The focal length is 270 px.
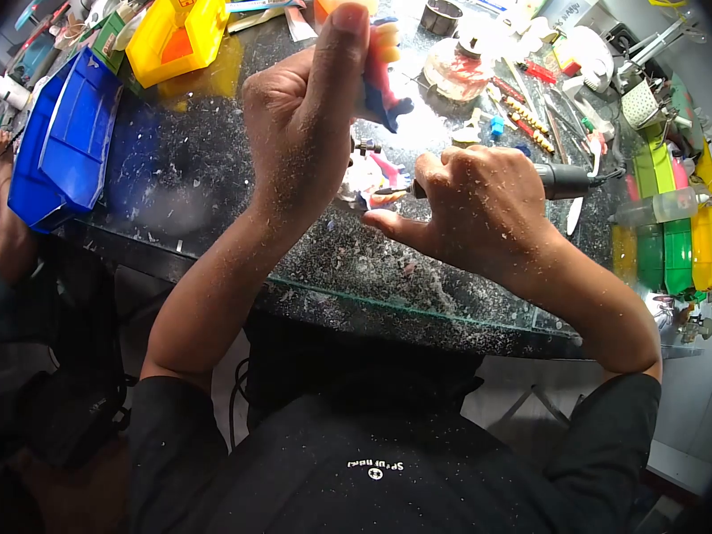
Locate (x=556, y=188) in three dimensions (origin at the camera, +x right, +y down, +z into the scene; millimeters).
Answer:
(148, -57, 156)

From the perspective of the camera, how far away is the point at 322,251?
24.8cm

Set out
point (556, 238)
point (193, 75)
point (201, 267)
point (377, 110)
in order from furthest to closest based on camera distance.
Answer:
point (193, 75), point (201, 267), point (556, 238), point (377, 110)

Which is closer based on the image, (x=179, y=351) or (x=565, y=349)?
(x=179, y=351)

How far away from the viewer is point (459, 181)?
15.1 centimetres

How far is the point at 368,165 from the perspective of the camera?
0.721 feet

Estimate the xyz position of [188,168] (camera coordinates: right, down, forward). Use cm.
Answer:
(-17.9, -10.3, 23.8)

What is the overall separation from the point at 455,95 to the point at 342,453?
38.6 cm

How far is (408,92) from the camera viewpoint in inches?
11.53

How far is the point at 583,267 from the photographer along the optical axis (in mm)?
139

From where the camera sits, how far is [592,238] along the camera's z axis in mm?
273

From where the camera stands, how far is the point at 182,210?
23.7 centimetres

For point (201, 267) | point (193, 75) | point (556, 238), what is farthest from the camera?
point (193, 75)

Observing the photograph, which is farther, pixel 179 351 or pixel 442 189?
pixel 179 351

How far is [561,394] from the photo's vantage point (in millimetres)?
1188

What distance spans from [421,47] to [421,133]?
137mm

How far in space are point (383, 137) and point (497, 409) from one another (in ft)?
4.240

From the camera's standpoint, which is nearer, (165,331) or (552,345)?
(165,331)

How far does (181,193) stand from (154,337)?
0.148 meters

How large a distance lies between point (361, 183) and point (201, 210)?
6.40 inches

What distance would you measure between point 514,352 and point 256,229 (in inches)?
11.37

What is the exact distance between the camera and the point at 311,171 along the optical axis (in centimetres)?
12.3

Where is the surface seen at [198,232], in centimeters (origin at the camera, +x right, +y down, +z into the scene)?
(-15.8, -3.4, 24.1)
